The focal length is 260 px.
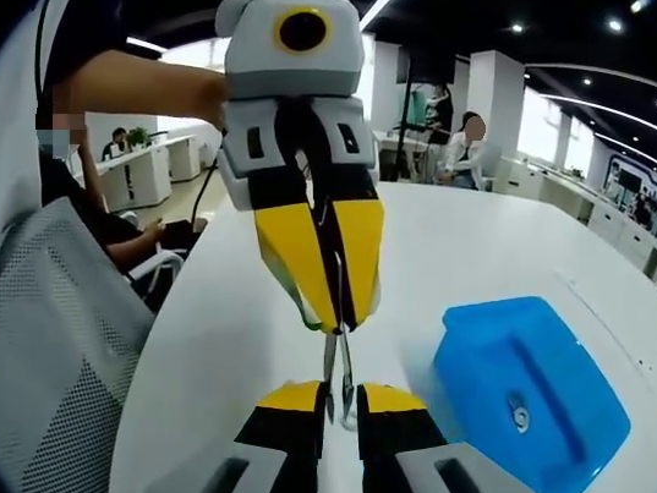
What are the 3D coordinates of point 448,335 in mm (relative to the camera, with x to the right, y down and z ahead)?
(87, 64, 166)

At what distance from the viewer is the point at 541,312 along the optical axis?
176mm

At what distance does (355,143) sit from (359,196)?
0.112ft

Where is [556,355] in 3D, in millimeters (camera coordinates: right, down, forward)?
(202, 92, 147)

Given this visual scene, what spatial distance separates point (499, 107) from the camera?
9.278 ft

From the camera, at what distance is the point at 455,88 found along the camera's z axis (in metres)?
3.49

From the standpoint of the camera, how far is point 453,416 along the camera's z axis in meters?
0.14

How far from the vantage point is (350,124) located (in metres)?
0.13

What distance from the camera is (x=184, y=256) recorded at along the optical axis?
0.70m

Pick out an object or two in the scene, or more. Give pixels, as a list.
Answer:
- tweezers [346,370]
- mesh chair [59,372]

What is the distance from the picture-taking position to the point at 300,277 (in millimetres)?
88

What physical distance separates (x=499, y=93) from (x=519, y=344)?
420.4cm

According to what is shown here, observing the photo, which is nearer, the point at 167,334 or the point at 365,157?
the point at 365,157

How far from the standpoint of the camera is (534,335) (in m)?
0.18

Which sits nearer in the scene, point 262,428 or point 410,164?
point 262,428

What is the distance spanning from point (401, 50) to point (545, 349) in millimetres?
2175

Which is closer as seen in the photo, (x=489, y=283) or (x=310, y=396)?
(x=310, y=396)

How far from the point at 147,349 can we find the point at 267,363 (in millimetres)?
120
